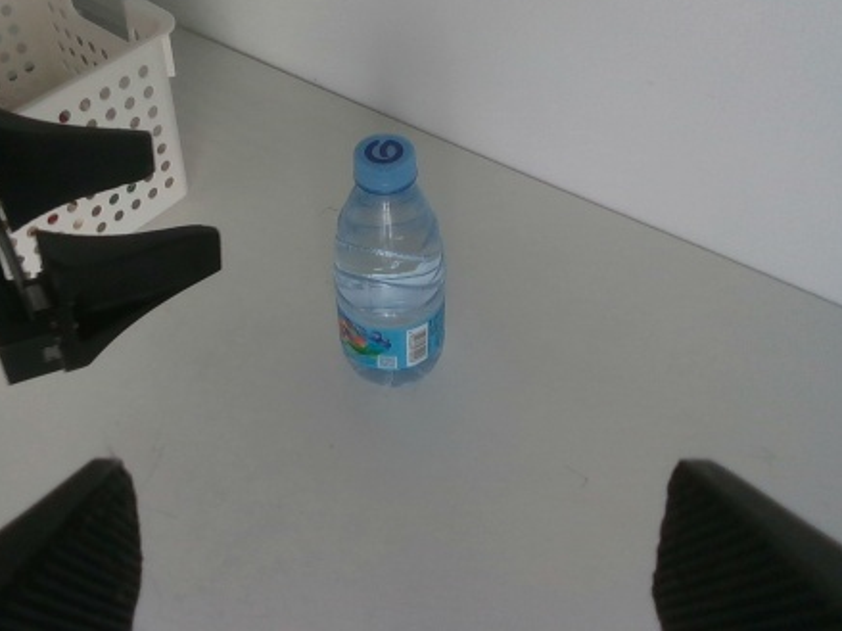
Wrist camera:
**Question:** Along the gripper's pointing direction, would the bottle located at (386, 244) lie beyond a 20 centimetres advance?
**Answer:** Yes.

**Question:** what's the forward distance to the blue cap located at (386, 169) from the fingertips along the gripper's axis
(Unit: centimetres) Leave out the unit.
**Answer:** 32.9

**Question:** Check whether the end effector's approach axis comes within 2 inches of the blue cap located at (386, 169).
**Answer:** Yes.

